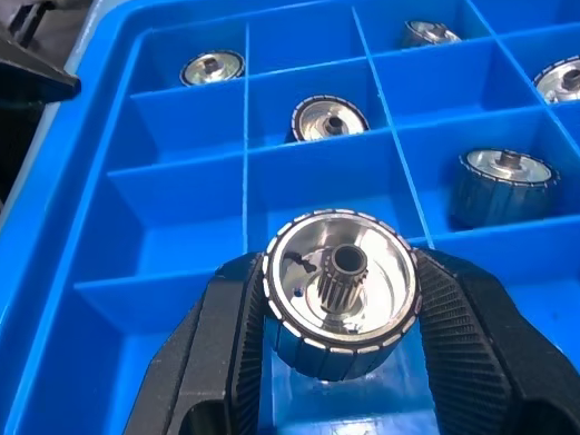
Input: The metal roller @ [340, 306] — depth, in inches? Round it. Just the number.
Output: 4
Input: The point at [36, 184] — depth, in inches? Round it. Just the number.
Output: 5
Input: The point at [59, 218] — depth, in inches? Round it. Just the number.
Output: 5
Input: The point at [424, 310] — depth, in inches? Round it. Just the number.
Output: 4
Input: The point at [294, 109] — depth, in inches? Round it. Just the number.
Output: 7
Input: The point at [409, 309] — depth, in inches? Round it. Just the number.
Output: 4
